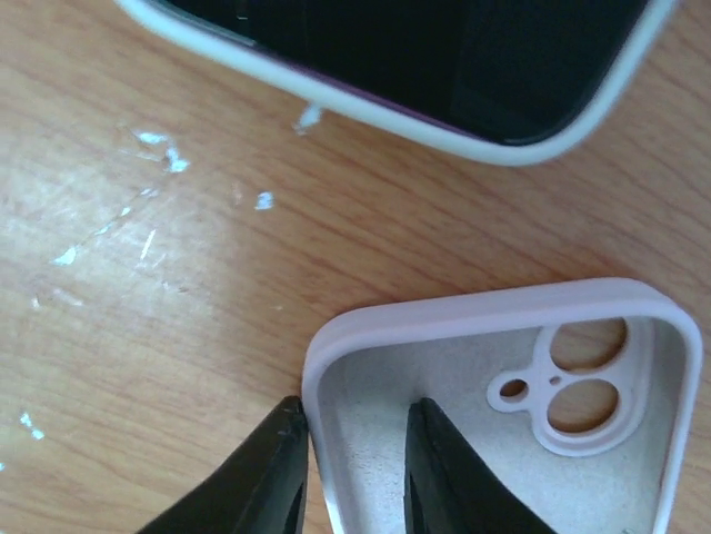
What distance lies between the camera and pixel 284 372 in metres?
0.095

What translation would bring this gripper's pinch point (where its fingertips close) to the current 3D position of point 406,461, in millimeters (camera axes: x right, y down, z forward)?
(10, 11, 1)

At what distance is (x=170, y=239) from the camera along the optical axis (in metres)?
0.081

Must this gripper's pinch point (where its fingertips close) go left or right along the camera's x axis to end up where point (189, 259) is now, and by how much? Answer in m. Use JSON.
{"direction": "left", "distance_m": 0.033}

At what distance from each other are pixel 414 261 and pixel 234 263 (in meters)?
0.035

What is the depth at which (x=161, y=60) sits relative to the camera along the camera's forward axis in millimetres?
69

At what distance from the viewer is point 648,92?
7.2 centimetres

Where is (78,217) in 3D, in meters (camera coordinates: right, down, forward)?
(-0.051, -0.009, 0.079)

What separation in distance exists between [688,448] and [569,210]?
0.245ft

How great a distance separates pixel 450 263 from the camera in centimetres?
8.5

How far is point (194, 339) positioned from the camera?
0.091 m

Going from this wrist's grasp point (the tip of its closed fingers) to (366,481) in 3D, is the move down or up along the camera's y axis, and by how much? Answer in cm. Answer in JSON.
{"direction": "down", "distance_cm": 1.9}

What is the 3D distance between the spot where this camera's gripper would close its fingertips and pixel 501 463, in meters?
0.036

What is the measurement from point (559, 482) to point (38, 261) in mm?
124

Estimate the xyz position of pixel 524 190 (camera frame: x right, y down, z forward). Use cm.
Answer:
(3.1, -1.3, 7.9)

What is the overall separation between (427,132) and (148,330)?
0.223ft

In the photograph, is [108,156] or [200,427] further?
[200,427]

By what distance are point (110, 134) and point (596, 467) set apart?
12.5cm

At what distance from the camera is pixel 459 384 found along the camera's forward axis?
0.091m

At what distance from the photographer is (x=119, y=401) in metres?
0.097

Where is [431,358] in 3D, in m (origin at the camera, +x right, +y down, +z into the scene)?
(0.015, 0.019, 0.088)

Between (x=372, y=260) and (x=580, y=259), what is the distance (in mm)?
41

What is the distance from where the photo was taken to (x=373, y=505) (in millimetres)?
106

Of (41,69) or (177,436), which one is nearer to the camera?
(41,69)
